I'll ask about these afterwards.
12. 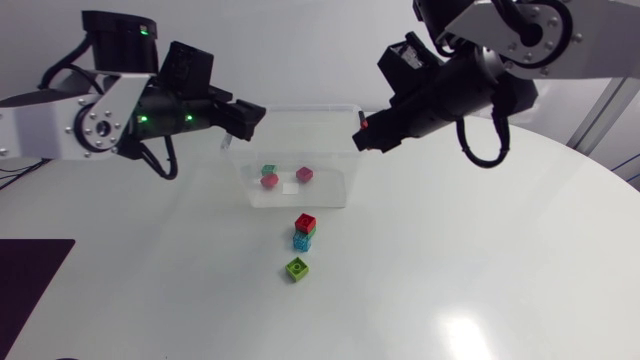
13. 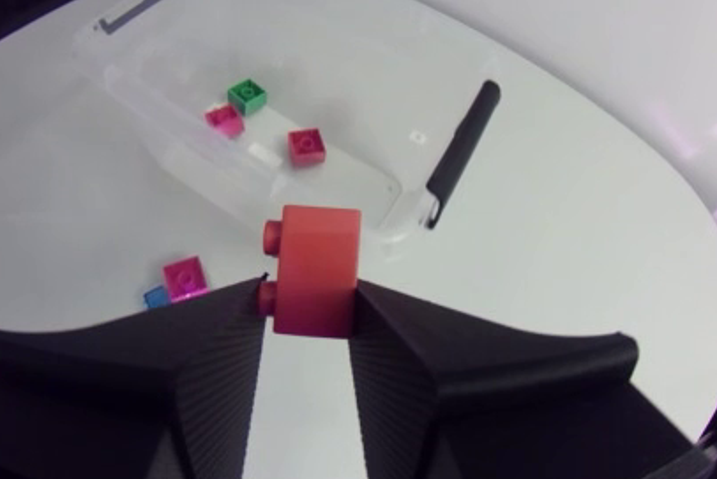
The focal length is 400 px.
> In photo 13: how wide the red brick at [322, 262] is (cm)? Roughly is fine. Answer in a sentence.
For the red brick at [322, 262], the width is 2 cm.
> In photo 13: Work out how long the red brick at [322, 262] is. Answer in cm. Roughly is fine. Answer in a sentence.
Measured end to end, the red brick at [322, 262] is approximately 3 cm.
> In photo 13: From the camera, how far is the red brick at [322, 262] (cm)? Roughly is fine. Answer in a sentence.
The red brick at [322, 262] lies at roughly 10 cm from the camera.
